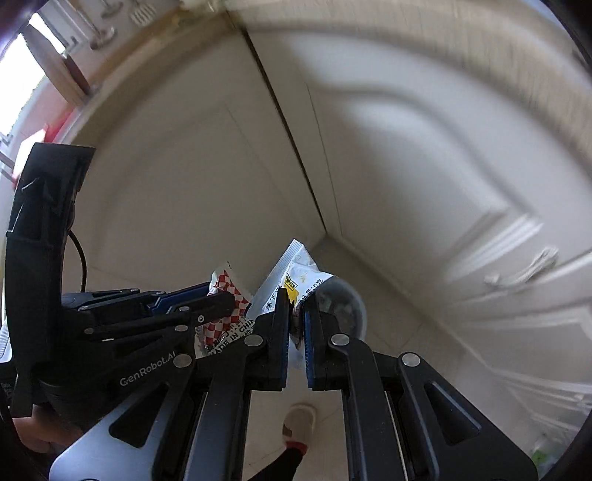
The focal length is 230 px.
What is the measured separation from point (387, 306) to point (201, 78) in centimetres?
72.3

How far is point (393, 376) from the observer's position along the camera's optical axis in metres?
0.061

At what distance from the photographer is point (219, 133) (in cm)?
25.5

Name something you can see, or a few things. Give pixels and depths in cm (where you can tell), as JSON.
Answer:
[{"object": "white-and-yellow snack packet", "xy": [296, 274]}, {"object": "white slipper", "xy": [300, 422], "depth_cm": 58.9}, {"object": "bin", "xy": [352, 307]}, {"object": "checked wrapper", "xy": [226, 287], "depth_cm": 14.4}]

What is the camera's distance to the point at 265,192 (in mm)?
402

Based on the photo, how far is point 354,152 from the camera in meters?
0.262

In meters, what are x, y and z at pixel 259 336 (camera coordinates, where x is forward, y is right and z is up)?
(0.078, -0.013, -0.035)

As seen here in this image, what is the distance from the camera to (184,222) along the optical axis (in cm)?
31.2

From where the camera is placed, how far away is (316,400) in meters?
0.609

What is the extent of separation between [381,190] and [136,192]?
318mm

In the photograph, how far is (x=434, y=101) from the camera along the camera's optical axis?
11.6cm

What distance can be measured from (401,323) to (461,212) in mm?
550

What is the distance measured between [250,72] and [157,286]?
36.5cm

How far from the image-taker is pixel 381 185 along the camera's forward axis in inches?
11.03

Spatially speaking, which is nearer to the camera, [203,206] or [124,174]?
[124,174]

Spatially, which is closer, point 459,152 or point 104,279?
point 459,152

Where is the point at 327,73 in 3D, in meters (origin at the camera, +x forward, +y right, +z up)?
(0.170, 0.032, 0.157)

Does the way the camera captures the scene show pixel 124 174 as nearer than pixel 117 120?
No
